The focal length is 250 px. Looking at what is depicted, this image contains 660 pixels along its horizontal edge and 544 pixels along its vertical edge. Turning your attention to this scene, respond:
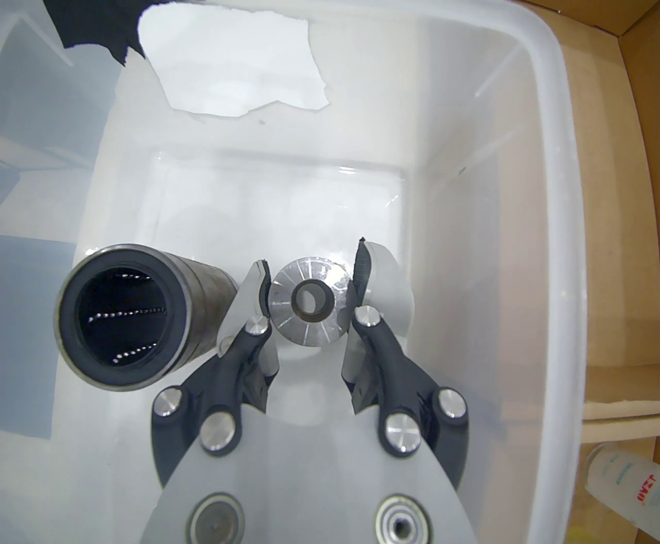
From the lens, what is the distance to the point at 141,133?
0.15 meters

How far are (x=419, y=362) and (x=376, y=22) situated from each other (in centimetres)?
15.3

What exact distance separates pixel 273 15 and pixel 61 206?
145mm

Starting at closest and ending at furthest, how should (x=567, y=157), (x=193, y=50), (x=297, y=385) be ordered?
1. (x=567, y=157)
2. (x=193, y=50)
3. (x=297, y=385)

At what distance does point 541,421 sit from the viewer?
0.06 metres

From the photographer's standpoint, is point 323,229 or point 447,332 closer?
point 447,332

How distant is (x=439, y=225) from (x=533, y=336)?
0.07 m

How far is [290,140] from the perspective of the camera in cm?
14.7

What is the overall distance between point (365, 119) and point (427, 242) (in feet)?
0.25

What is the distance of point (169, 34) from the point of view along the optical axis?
0.281ft

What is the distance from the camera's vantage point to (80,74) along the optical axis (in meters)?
0.10

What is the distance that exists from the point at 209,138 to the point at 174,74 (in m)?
0.05

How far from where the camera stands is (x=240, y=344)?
0.08m

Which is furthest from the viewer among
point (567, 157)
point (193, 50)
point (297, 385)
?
point (297, 385)

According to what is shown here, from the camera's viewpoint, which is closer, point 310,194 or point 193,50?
point 193,50

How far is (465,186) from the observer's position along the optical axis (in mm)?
107

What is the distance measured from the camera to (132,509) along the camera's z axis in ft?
0.44

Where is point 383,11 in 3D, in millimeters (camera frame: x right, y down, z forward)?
(20, -81, 74)

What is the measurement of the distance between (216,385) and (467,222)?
0.367 feet

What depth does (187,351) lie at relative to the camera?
0.279 ft

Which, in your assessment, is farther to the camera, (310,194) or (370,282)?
(310,194)

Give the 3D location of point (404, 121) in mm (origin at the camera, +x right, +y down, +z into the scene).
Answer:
(42, -72, 124)

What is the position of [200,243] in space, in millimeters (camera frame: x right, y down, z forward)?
(-78, -11, 157)
